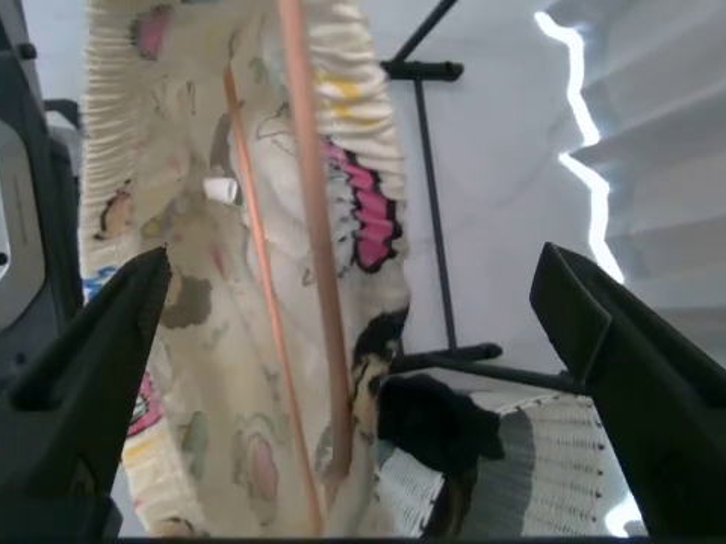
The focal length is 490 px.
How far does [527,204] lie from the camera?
129.8 centimetres

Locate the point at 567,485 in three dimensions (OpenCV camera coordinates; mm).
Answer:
(367, 385, 912)

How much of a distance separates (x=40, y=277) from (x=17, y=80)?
12.4cm

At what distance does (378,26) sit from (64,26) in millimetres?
710

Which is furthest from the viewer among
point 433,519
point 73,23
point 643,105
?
point 643,105

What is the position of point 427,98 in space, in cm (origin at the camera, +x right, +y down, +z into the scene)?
(15.8, -43.2, 123.5)

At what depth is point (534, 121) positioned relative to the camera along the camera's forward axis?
4.337 feet

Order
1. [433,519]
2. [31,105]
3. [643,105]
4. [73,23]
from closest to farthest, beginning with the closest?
[31,105], [433,519], [73,23], [643,105]

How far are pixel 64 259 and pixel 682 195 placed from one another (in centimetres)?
123.5

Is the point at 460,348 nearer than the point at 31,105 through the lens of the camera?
No

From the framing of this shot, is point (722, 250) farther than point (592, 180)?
No

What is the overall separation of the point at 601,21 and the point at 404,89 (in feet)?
1.759

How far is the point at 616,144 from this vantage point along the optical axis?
123.8 centimetres

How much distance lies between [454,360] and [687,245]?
1.850ft

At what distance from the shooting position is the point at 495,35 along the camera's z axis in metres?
1.307

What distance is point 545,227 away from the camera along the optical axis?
51.52 inches

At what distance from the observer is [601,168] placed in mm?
1302

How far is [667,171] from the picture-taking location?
117.8cm

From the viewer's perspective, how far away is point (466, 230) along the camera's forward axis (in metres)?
1.244

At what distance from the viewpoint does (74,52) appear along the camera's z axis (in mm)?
950

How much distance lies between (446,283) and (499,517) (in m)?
0.518

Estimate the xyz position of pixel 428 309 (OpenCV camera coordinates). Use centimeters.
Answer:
(15.6, 8.8, 119.7)
